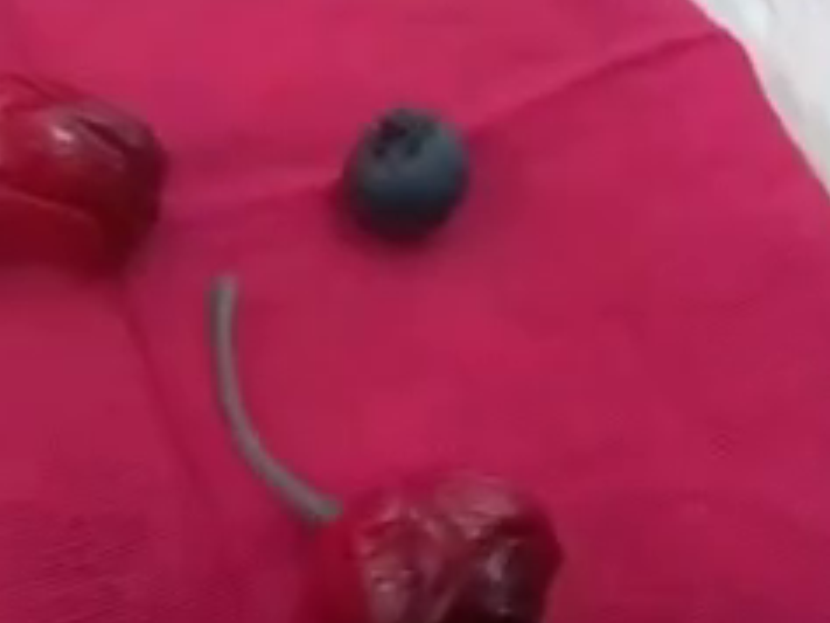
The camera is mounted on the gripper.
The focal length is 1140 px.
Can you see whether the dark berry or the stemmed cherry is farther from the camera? the dark berry
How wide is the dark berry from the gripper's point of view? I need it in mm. around 13 mm
